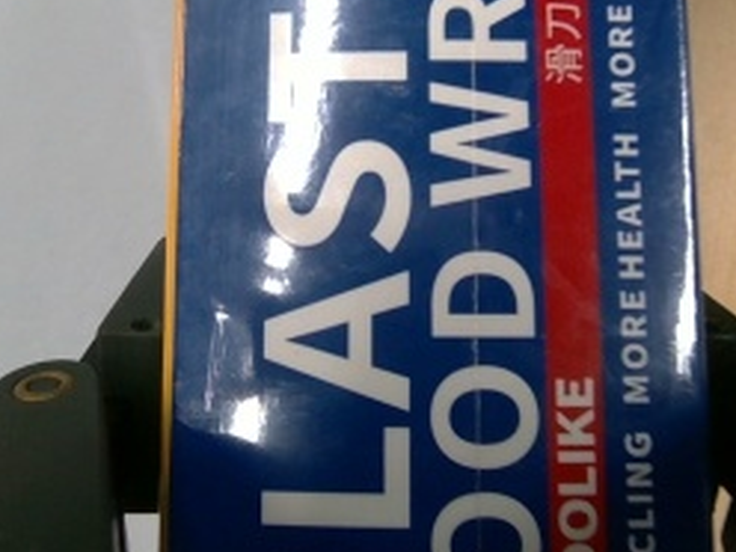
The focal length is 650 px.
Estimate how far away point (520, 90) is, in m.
0.071
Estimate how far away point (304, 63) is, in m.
0.073
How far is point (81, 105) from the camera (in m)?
0.181
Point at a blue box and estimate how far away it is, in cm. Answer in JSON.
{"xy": [431, 277], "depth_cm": 7.1}
